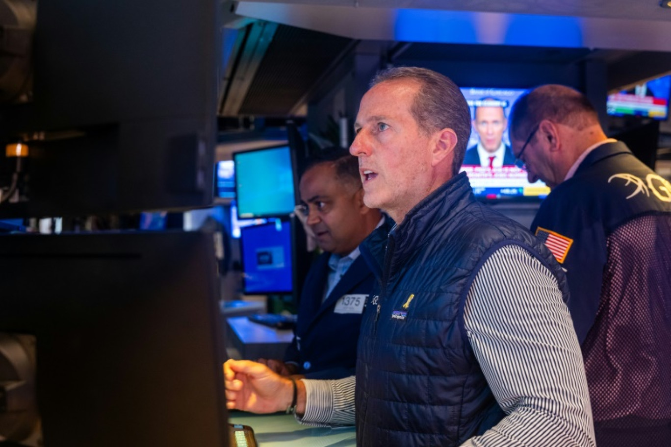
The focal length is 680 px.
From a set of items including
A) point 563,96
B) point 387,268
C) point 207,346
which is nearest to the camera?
point 207,346

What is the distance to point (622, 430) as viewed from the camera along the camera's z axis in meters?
2.17

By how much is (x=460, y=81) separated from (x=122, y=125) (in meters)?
3.11

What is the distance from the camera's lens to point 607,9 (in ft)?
7.57

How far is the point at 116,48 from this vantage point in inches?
32.9

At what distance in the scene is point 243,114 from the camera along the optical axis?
5922 mm

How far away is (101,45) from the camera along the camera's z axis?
33.3 inches

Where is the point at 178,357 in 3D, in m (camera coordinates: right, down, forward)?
(-0.18, 0.16, 0.79)

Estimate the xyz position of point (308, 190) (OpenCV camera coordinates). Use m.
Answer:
(-0.11, -0.13, 2.71)

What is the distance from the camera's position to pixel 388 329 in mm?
1428

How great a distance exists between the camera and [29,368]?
34.2 inches

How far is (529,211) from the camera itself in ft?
12.6

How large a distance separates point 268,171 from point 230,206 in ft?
14.5

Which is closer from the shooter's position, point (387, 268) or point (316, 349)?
point (387, 268)

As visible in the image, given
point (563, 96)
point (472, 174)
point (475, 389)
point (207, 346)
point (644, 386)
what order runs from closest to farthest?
point (207, 346)
point (475, 389)
point (644, 386)
point (563, 96)
point (472, 174)

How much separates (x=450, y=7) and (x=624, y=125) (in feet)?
12.1

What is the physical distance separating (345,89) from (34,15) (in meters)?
3.04

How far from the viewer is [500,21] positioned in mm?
2461

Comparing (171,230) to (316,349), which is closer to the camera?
(171,230)

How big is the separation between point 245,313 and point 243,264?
4.49 ft

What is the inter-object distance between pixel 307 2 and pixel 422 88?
84cm

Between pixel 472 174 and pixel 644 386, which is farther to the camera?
pixel 472 174

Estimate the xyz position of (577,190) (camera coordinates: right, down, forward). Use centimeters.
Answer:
(82, -11, 231)
